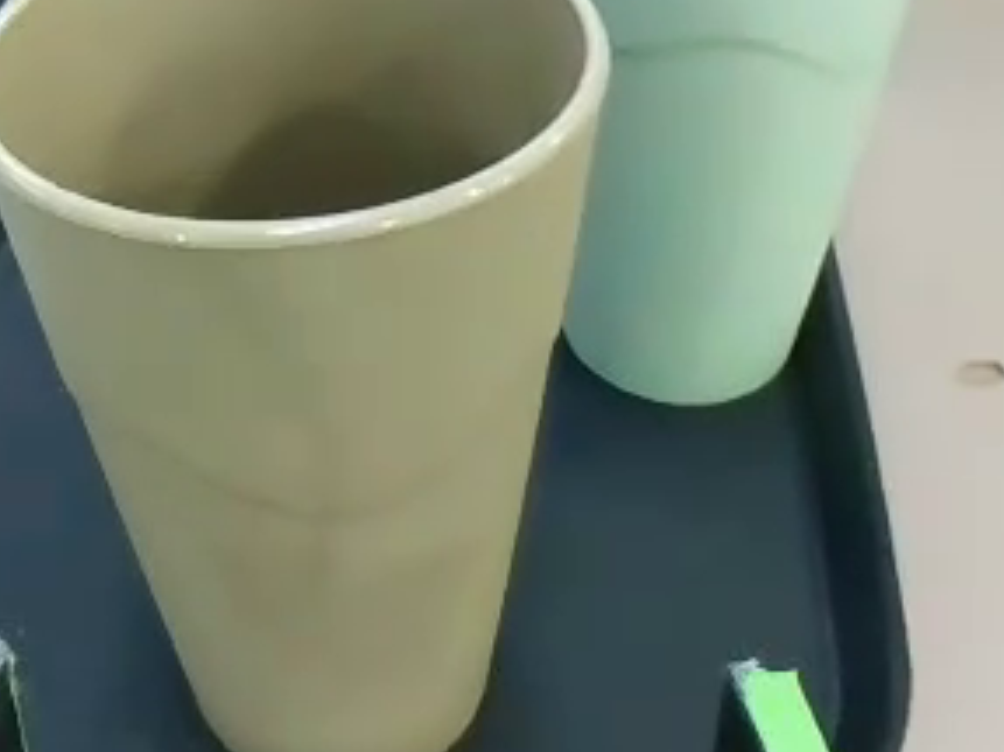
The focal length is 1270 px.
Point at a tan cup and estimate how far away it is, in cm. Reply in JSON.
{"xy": [285, 134], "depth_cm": 22.2}
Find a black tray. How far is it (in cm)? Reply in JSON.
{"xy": [697, 536], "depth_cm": 29.6}
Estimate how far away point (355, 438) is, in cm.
16.4
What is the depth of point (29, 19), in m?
0.18
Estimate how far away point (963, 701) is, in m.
0.26
